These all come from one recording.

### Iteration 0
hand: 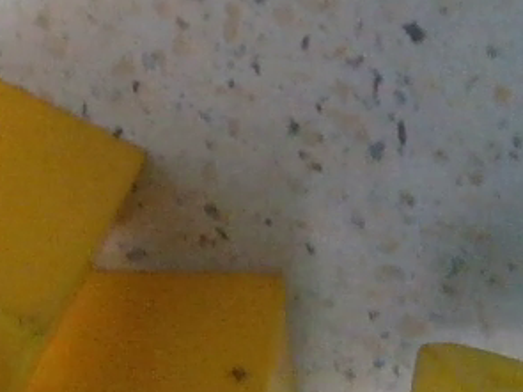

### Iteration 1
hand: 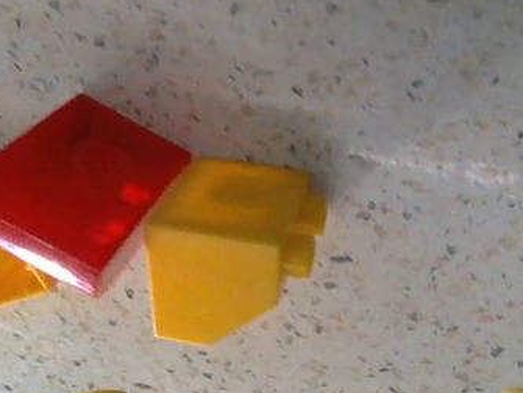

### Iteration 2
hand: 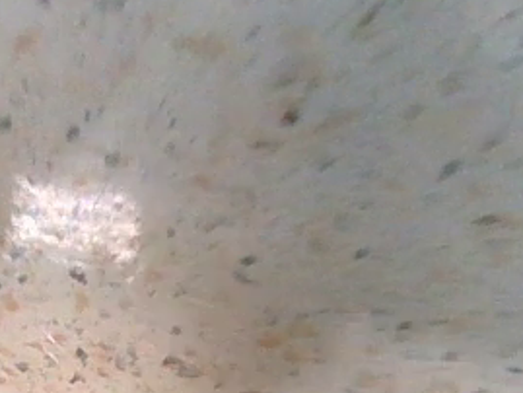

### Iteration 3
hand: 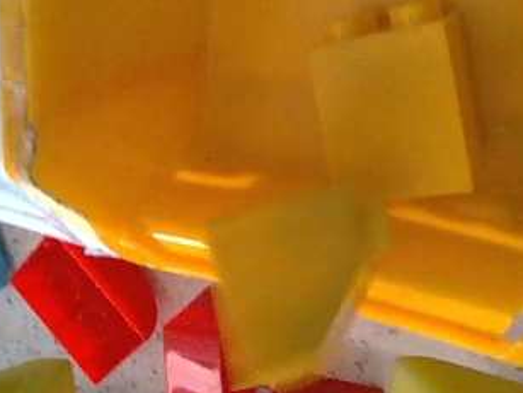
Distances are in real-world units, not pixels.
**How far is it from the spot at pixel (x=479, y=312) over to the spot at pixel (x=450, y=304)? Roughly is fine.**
approximately 6 millimeters

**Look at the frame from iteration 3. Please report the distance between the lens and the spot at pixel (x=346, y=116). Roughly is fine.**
approximately 155 millimeters

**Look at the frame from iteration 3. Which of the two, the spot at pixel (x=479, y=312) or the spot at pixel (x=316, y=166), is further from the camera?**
the spot at pixel (x=316, y=166)

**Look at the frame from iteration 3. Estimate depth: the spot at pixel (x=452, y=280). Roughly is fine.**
approximately 151 millimeters

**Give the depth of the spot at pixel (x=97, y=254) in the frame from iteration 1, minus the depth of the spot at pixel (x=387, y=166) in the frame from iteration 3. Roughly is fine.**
-37 millimeters

